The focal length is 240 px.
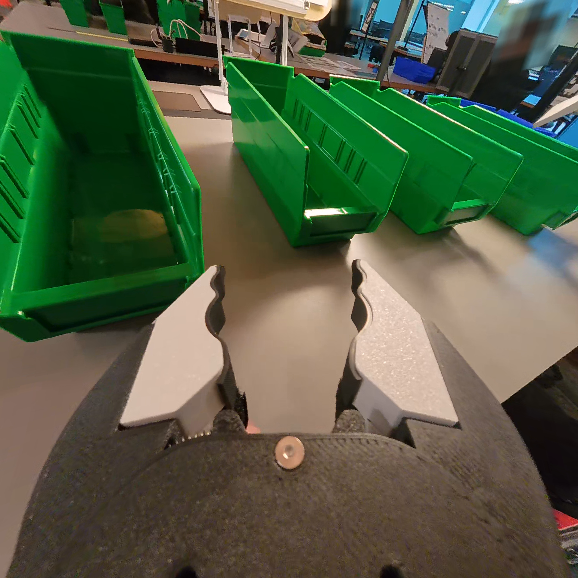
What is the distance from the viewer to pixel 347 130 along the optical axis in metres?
0.276

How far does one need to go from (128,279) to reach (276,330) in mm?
108

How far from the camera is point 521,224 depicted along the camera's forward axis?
380 millimetres

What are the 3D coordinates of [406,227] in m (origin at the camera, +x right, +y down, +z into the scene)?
(0.163, -0.085, 0.335)

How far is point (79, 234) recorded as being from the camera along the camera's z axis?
21.9 centimetres

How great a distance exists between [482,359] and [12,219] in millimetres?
362

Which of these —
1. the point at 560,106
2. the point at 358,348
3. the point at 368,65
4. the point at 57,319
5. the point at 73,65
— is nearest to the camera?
the point at 358,348

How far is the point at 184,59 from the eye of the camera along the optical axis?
4.122 ft

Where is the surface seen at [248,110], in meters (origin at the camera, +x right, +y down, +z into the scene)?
(-0.047, -0.209, 0.283)

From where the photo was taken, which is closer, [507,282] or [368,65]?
[507,282]

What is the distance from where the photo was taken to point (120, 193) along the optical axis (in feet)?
0.870

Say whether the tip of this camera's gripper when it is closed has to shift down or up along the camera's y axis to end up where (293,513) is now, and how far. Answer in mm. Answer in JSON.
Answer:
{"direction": "down", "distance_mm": 55}

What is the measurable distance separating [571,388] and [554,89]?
4.808ft

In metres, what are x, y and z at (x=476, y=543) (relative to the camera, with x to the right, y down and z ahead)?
(0.030, 0.041, 0.039)

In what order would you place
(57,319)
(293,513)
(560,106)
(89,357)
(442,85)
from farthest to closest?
(442,85), (560,106), (89,357), (57,319), (293,513)

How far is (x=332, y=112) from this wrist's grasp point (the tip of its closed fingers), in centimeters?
24.9

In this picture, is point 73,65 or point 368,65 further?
point 368,65

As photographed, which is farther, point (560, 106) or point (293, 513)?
point (560, 106)

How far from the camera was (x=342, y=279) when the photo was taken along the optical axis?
248 mm

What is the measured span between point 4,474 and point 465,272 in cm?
41.1

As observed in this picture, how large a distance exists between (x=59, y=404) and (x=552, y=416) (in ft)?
1.902

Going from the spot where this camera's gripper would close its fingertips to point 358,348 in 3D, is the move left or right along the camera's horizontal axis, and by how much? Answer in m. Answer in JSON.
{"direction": "right", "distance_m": 0.022}

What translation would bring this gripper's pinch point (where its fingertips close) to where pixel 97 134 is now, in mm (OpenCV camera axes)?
(-232, -170, 140)

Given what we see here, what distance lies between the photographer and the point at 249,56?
1504 millimetres

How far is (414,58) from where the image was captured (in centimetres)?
367.0

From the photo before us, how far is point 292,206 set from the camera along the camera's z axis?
0.754ft

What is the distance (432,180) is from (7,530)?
41.5 cm
